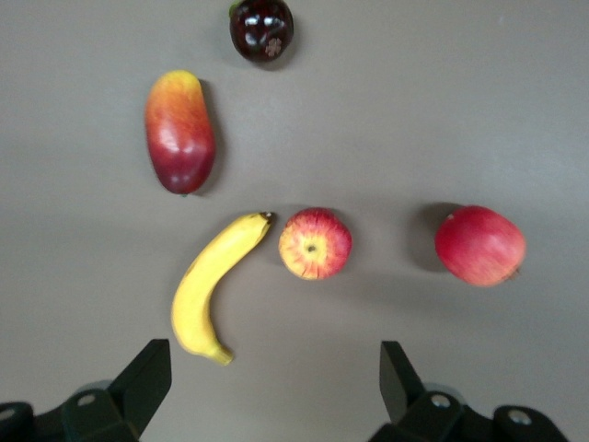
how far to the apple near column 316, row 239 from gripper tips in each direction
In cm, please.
right 2.8; up 3.3; forward 17.8

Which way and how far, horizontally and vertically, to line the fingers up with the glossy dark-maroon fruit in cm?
left 2.2; up 22.7

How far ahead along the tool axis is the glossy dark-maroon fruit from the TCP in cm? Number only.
17.9

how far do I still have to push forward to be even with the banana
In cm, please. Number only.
22.8

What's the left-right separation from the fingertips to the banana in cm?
left 10.6

